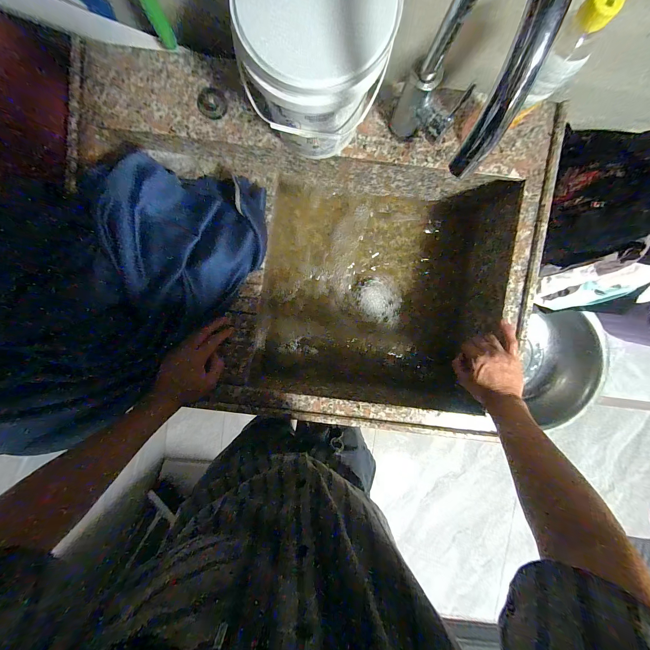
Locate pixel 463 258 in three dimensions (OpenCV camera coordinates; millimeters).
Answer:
(318, -154, 640)

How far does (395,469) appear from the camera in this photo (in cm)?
144.7

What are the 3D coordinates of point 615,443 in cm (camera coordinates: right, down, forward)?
(146.0, 59.8, 139.9)

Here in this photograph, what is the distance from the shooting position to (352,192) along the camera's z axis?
0.642m

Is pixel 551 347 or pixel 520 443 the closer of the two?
pixel 520 443

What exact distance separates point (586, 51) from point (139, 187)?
60.8 cm

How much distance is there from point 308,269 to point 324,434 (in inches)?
14.68

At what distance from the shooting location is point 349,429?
631 millimetres

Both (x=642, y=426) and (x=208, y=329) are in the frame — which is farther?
(x=642, y=426)

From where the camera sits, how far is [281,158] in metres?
0.548

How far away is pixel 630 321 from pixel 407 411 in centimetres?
71.7

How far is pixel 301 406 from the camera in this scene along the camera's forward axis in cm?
51.6

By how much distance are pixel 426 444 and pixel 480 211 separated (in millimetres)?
1200

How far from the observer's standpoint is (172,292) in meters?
0.459

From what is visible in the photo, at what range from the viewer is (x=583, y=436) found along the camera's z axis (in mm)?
1403

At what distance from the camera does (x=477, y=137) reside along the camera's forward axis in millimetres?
207

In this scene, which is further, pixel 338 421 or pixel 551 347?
pixel 551 347

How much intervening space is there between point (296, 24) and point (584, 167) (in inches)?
22.16

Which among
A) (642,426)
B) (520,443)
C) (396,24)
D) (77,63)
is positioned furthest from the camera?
(642,426)

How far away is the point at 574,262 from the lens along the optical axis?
528 millimetres

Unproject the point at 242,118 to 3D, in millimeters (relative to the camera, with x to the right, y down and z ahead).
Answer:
(-139, -350, 470)

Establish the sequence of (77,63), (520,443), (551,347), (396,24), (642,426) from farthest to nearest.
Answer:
(642,426) → (551,347) → (77,63) → (520,443) → (396,24)

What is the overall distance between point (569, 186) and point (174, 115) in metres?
0.726
